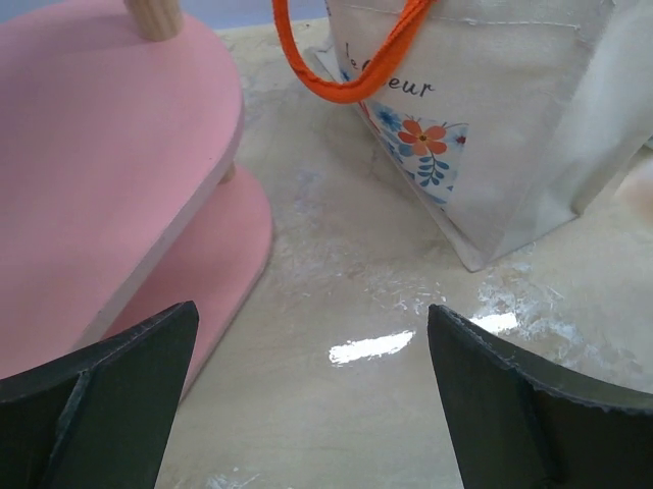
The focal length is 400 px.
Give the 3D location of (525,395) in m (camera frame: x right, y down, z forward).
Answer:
(0.037, 0.029, 0.076)

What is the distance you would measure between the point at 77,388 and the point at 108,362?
1.2 centimetres

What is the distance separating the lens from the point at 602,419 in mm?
55

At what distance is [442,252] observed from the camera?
40.7 centimetres

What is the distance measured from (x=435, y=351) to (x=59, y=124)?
22.8cm

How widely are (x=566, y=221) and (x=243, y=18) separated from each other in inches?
18.75

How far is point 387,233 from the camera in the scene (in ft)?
1.354

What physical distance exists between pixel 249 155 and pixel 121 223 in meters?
0.264

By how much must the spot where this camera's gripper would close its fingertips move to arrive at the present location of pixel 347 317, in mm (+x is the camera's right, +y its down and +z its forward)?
(22, 42, 230)

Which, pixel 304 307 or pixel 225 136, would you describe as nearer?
pixel 225 136

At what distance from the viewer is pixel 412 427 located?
0.342 metres

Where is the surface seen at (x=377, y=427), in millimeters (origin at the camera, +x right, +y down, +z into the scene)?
(38, 155, 341)

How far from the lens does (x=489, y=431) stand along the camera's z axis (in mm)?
93

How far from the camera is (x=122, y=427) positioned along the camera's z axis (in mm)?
96

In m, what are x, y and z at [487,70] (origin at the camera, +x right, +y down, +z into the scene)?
(0.093, -0.107, 0.238)

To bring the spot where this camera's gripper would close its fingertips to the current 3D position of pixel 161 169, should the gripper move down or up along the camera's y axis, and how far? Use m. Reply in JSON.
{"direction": "up", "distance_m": 0.066}

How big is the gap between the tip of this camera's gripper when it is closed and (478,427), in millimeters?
69

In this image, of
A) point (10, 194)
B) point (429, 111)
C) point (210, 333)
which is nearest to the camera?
point (10, 194)

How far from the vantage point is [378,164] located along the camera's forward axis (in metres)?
0.445

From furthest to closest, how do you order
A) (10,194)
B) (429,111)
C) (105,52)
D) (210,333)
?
(210,333) → (429,111) → (105,52) → (10,194)

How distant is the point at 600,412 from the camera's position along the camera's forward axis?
0.182ft

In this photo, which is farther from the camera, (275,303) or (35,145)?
(275,303)

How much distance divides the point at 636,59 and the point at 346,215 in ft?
0.856

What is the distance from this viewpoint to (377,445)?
336 millimetres

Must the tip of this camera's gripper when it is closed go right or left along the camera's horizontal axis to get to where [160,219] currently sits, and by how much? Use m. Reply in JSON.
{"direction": "left", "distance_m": 0.078}

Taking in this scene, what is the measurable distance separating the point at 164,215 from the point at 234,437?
0.223 metres
